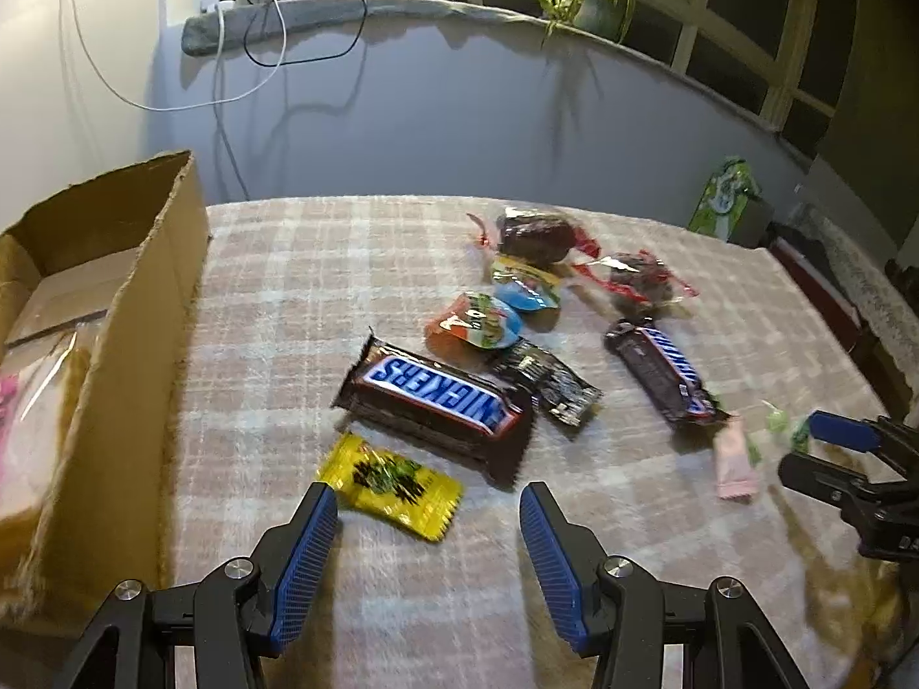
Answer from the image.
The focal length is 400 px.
How long would the small yellow crinkle-edged candy packet at pixel column 389, row 486 be if I held it up to a ruler? Roughly is fine.
Probably 5 cm.
At what distance from the camera does the pink-and-white plaid tablecloth at pixel column 307, row 269 appear? Roughly is fine.
Maybe 21 cm.
Would you say the small yellow crinkle-edged candy packet at pixel column 389, row 486 or the open brown cardboard box at pixel column 113, row 321 is farther from the camera?
The small yellow crinkle-edged candy packet lies farther out.
